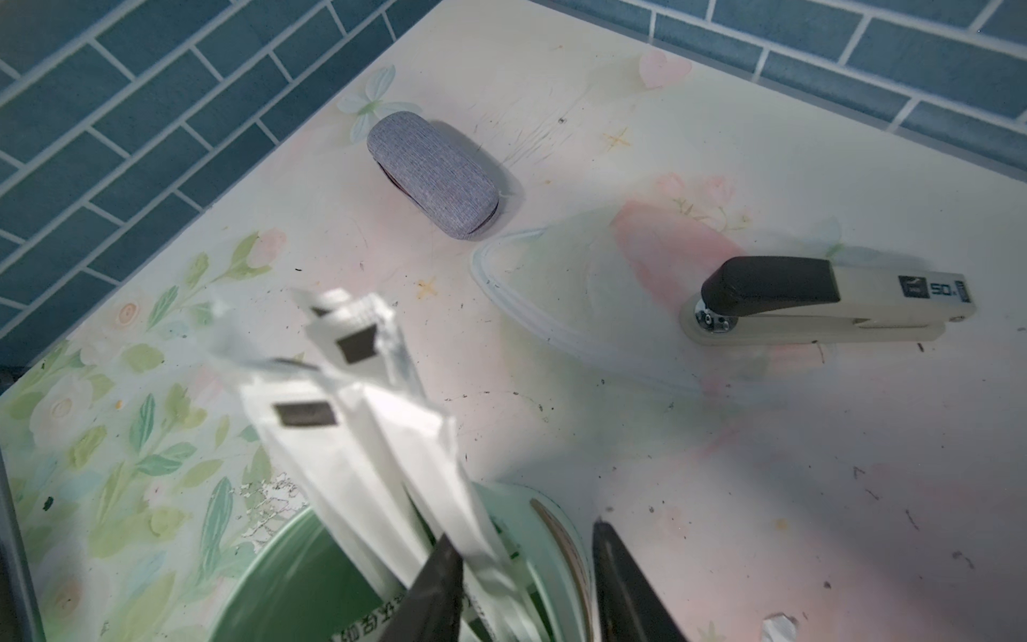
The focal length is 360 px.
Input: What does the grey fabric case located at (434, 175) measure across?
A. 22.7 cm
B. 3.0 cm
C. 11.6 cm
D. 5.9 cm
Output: D
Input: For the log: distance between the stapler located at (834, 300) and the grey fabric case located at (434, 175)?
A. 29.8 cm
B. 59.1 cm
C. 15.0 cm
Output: A
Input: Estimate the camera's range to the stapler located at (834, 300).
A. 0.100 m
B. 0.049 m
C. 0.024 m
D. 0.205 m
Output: D
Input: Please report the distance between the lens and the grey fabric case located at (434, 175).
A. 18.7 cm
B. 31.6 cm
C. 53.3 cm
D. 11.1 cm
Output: B
